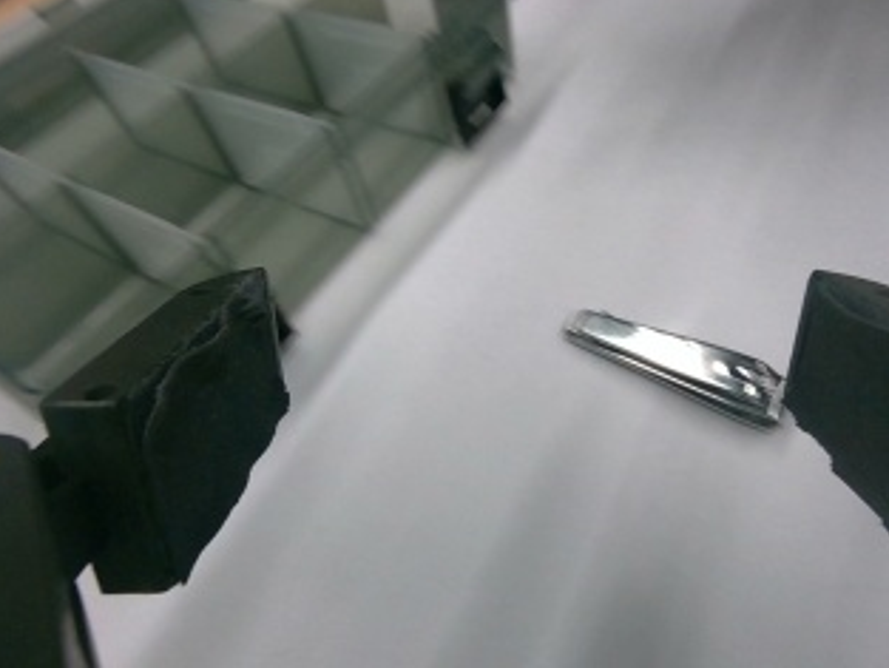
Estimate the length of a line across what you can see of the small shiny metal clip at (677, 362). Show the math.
Actual size ~ 1.3 cm
Edges: (667, 384), (688, 340)
Size in pixels = sqrt((688 - 667)**2 + (384 - 340)**2) = 49 px
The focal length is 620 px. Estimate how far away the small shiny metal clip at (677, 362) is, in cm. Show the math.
Distance = focal length * actual size / size in pixels = 620 * 1.3 / 49 = 16.4 cm
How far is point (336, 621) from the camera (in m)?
0.13
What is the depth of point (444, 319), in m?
0.18
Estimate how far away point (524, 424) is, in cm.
15.4
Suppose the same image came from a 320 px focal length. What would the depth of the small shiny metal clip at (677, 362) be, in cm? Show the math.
Distance = focal length * actual size / size in pixels = 320 * 1.3 / 49 = 8.5 cm
